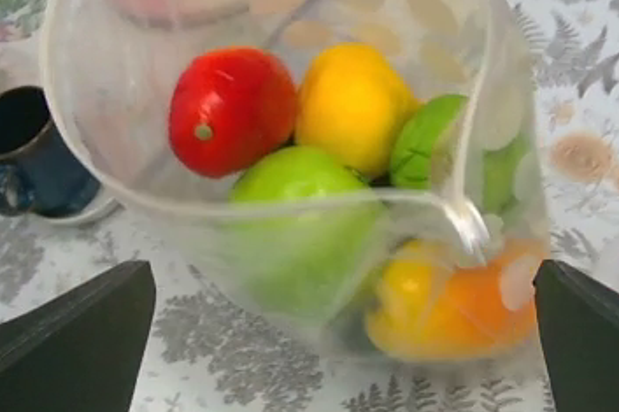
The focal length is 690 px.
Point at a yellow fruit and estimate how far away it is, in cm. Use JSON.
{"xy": [356, 102], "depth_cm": 34.2}
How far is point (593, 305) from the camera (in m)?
0.12
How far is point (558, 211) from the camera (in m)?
0.44
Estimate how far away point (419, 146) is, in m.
0.33
